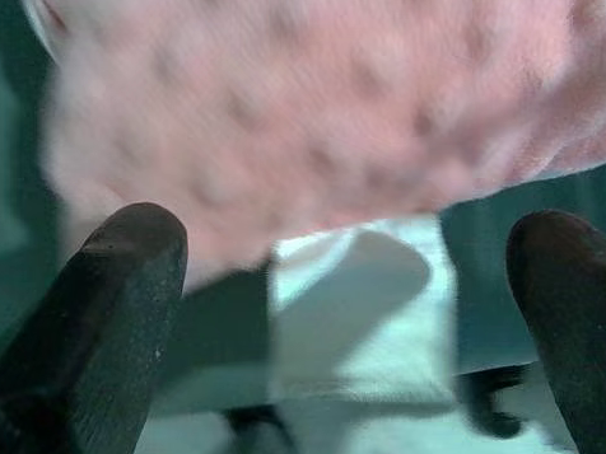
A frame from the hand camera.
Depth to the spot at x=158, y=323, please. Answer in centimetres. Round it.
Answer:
9
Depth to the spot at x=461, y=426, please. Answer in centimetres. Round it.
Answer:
63
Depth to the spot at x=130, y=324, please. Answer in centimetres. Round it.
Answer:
7
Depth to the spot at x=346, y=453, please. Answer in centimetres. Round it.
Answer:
62
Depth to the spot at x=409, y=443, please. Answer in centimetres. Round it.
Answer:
62
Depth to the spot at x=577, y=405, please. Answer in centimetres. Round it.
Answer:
8
